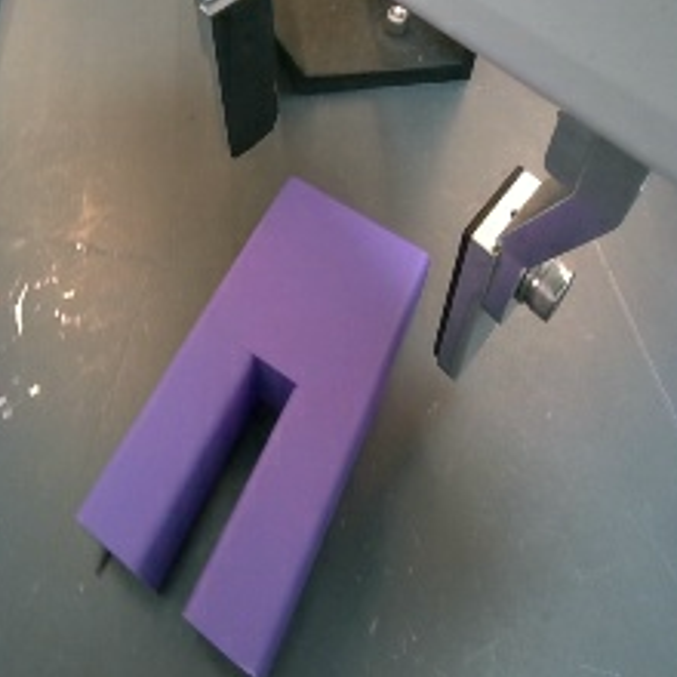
Input: Point 392,675 closer than point 503,426?
Output: yes
Input: Work out how far point 287,284 is from the camera's viewpoint.
Output: 142 mm
Input: As seen in the photo, which lies farther from the camera: point 306,376 or point 546,395?
Output: point 546,395
